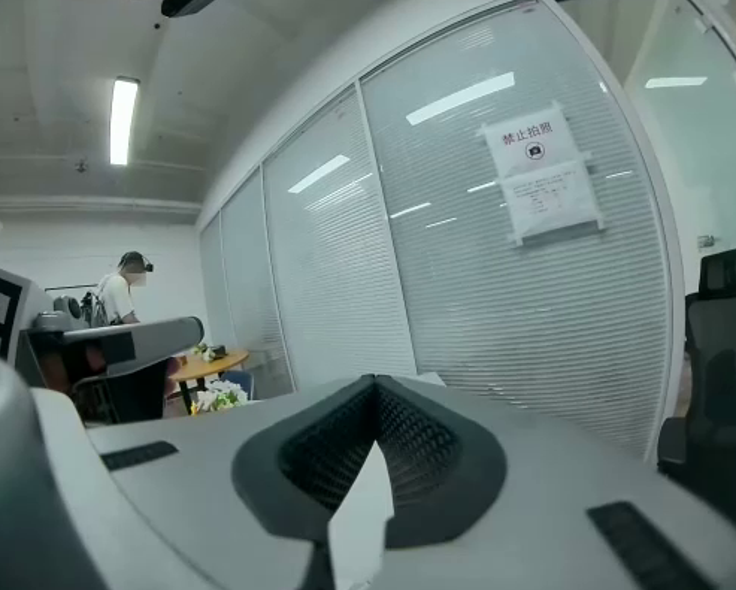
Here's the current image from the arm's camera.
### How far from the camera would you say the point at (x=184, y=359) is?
about 2.03 m

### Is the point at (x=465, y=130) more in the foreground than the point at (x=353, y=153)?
yes

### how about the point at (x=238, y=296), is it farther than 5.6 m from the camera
no

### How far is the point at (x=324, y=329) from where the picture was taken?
about 1.53 m

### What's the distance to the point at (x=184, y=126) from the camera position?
about 2.17 m

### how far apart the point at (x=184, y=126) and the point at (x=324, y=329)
about 3.54 m

